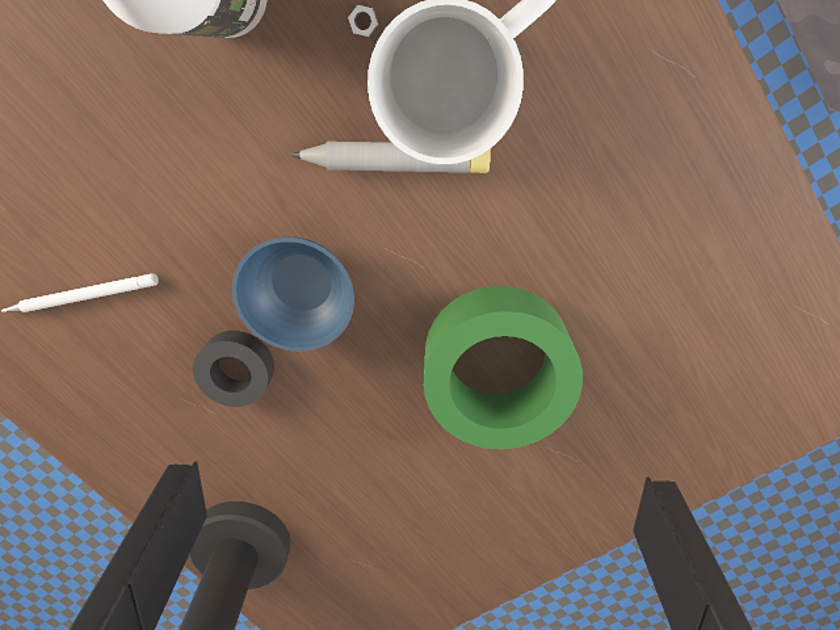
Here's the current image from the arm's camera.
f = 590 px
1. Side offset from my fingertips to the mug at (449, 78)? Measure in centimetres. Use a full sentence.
Measured left/right from the fingertips, the mug at (449, 78) sits 1.2 cm to the right.
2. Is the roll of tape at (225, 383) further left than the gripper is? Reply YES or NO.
YES
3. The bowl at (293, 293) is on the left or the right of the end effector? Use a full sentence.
In this image, the bowl at (293, 293) sits on the gripper's left.
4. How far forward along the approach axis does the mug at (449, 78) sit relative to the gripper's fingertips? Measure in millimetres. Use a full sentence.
The forward distance from the fingertips along the approach axis to the mug at (449, 78) is 312 mm.
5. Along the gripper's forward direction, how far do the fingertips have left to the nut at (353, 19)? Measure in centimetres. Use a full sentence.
In the gripper's forward direction, the gap from the tips to the nut at (353, 19) measures 31.0 cm.
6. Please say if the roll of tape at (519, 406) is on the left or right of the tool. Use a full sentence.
To bring the tool in line with the roll of tape at (519, 406), nudge it right.
